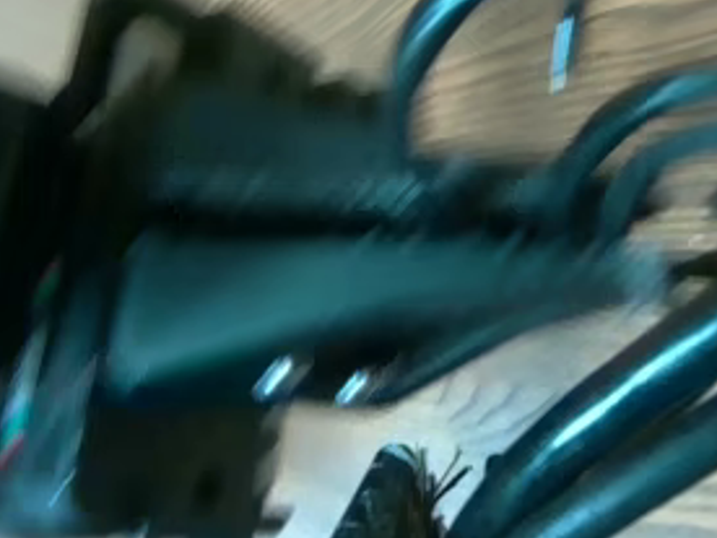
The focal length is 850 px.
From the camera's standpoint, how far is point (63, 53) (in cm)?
88.3

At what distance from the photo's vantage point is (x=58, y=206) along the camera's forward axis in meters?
0.142

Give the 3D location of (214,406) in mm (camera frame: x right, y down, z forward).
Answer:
(-23, 23, 149)

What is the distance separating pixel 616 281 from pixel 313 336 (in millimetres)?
44

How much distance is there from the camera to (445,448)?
1.653 ft

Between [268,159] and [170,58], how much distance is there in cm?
4.2

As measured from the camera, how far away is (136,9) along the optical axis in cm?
15.8

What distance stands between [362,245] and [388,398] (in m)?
0.048

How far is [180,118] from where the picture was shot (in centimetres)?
13.7

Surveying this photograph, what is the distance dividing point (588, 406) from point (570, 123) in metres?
0.273

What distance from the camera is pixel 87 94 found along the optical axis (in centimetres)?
15.2

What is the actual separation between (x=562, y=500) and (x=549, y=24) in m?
0.284

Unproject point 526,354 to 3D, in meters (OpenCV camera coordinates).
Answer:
(0.081, 0.041, 0.406)

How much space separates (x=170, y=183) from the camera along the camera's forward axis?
0.439 ft

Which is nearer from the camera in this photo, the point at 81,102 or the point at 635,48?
the point at 81,102

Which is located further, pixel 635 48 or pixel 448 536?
pixel 635 48

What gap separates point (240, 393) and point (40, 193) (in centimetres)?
4.5

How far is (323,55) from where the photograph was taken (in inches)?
19.93

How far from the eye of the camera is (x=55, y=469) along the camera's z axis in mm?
131

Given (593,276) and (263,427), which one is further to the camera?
(263,427)

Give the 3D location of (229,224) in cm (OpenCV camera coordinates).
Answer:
(-1.9, -0.7, 13.3)

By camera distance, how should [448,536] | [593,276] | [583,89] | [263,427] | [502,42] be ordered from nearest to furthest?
1. [448,536]
2. [593,276]
3. [263,427]
4. [583,89]
5. [502,42]

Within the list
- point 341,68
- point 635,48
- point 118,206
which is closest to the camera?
point 118,206
